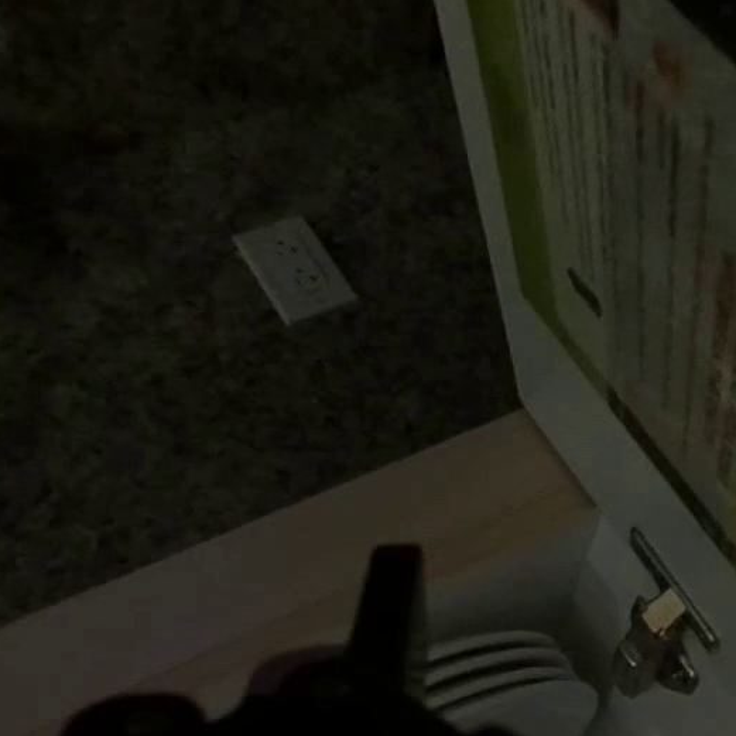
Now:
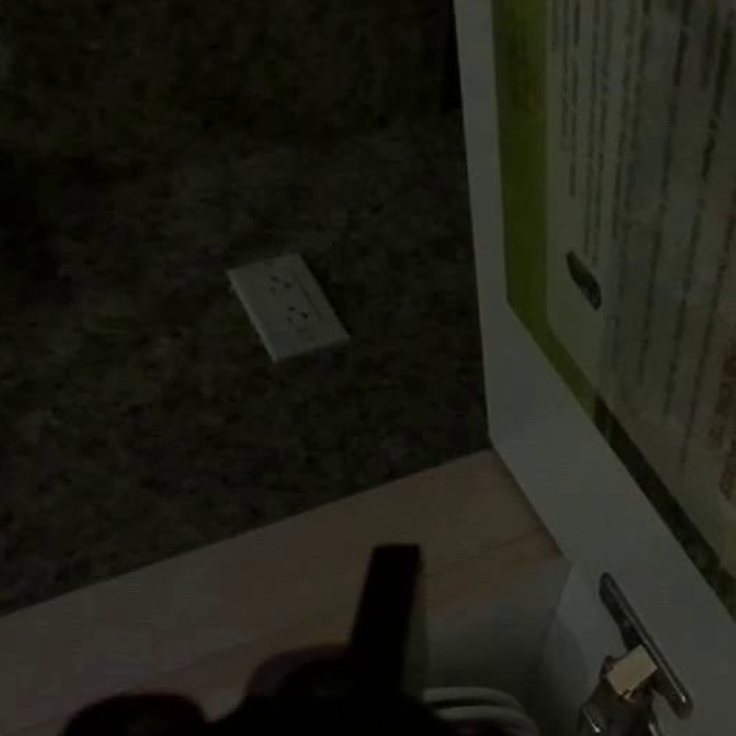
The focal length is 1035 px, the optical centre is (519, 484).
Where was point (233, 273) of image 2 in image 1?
[239, 238]
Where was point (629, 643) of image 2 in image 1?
[660, 586]
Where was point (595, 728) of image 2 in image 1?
[631, 662]
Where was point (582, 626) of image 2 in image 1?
[614, 571]
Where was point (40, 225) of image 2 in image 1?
[46, 199]
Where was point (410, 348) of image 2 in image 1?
[417, 304]
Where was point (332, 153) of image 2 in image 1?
[326, 111]
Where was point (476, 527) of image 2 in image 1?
[512, 485]
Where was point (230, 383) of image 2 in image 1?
[247, 348]
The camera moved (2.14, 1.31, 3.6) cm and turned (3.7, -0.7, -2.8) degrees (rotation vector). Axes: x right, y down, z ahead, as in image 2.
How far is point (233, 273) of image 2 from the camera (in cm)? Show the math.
Match in image 1: (239, 238)
Lens distortion: small
Without the rotation = (239, 238) rotated by (-3.7, 0.7, 2.8) degrees = (267, 295)
Disparity in x = 267 - 233 = 34 px
Pixels from centre = 267 - 519 = -252 px
Depth = (focal length * move right - pixels from centre * move ahead) / disparity = (1035 * 2.14 - (-252) * 3.6) / 34 = (2214.9 - (-907.2)) / 34 = 3122.1 / 34 = 91.8 cm
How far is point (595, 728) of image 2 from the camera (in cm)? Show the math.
Match in image 1: (631, 662)
Lens distortion: small
Without the rotation = (631, 662) rotated by (-3.7, 0.7, 2.8) degrees = (635, 738)
Disparity in x = 635 - 595 = 40 px
Pixels from centre = 635 - 519 = 116 px
Depth = (focal length * move right - pixels from centre * move ahead) / disparity = (1035 * 2.14 - 116 * 3.6) / 40 = (2214.9 - 417.6) / 40 = 1797.3 / 40 = 44.9 cm
